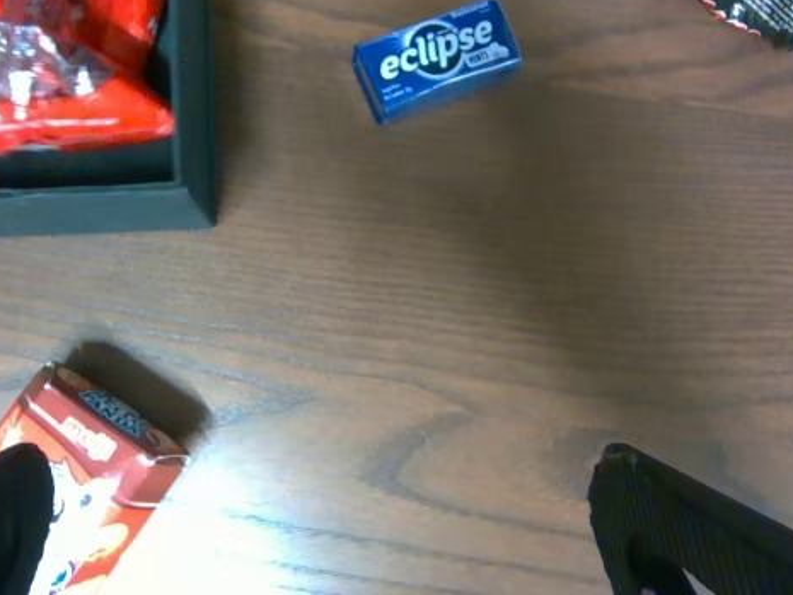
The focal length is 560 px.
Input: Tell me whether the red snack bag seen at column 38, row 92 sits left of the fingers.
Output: Yes
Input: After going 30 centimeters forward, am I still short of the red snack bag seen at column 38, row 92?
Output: No
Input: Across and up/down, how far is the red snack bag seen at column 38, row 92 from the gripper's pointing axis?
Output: Left 11.7 centimeters / up 4.9 centimeters
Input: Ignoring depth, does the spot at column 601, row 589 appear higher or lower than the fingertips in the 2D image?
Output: Lower
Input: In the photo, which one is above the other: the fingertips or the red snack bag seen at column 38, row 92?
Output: The red snack bag seen at column 38, row 92
